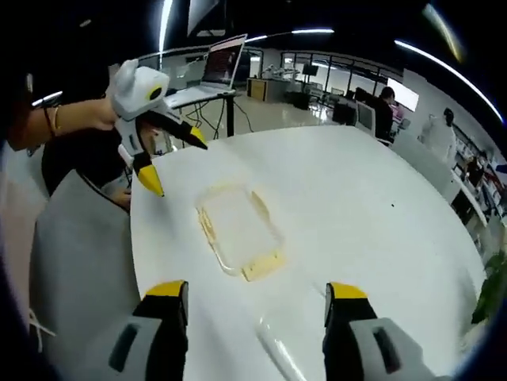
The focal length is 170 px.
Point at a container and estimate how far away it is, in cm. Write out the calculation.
Position in the image: (238, 228)
Endpoints: (210, 246), (270, 216)
Size in the image = sqrt((270 - 210)^2 + (246 - 216)^2) = 67 px
True size: about 11.7 cm
Depth = focal length * true size / size in the image = 170 * 11.7 / 67 = 29.7 cm
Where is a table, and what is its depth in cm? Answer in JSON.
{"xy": [356, 198], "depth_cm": 35.6}
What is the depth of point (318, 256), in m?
0.247
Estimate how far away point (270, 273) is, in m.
0.225
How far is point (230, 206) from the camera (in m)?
0.312
